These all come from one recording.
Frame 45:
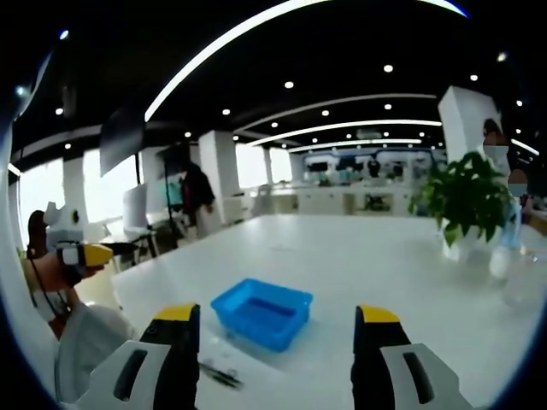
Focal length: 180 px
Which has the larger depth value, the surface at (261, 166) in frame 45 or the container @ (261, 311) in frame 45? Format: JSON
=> {"value": "surface at (261, 166) in frame 45"}
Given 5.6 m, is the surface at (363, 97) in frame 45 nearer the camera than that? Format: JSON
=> {"value": true}
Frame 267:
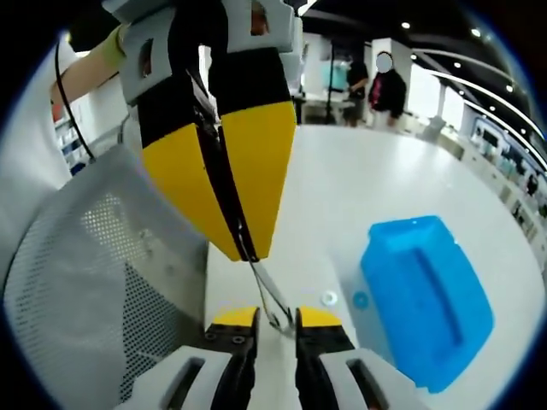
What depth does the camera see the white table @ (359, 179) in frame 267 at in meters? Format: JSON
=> {"value_m": 0.32}
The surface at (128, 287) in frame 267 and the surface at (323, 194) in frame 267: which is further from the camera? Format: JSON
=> {"value": "surface at (323, 194) in frame 267"}
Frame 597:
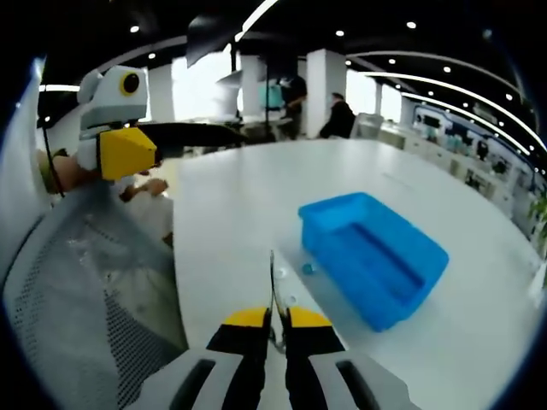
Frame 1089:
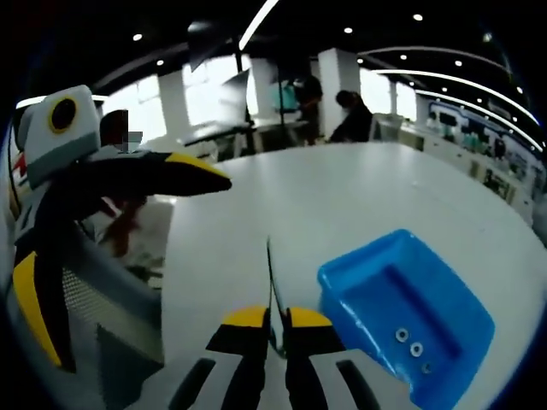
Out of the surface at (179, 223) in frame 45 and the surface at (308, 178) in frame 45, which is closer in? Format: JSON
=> {"value": "surface at (179, 223) in frame 45"}
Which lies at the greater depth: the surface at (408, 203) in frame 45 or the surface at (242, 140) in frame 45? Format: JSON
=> {"value": "surface at (242, 140) in frame 45"}
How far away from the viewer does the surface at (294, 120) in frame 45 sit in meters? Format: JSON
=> {"value_m": 4.10}
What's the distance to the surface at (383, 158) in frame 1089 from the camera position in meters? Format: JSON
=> {"value_m": 0.58}
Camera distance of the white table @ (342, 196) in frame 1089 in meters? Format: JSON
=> {"value_m": 0.34}
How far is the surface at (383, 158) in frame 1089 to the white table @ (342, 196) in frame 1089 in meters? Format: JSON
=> {"value_m": 0.41}
